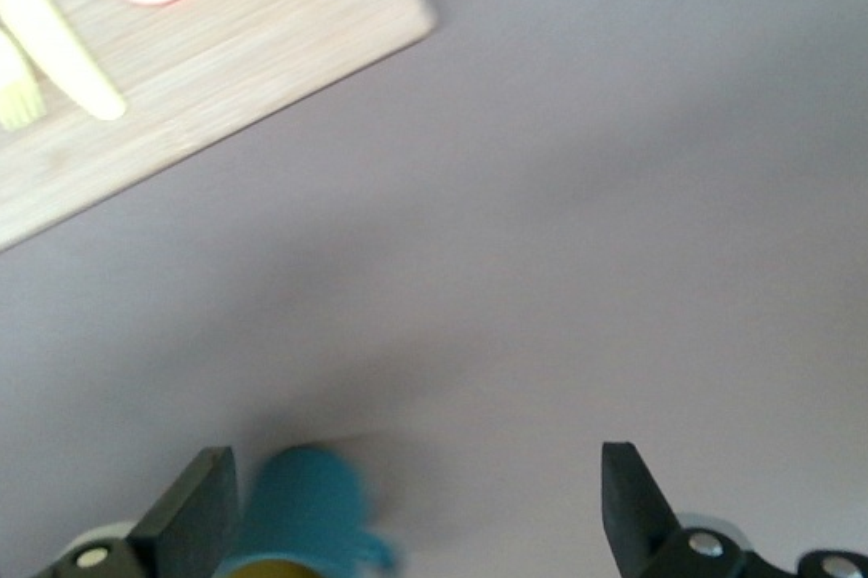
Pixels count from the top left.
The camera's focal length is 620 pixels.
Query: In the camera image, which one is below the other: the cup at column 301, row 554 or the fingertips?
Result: The cup at column 301, row 554
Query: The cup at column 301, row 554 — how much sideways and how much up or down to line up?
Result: 6.4 cm to the left; 11.1 cm down
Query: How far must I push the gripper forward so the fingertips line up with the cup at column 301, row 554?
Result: Approximately 12.0 cm
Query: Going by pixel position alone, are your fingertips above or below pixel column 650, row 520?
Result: Above
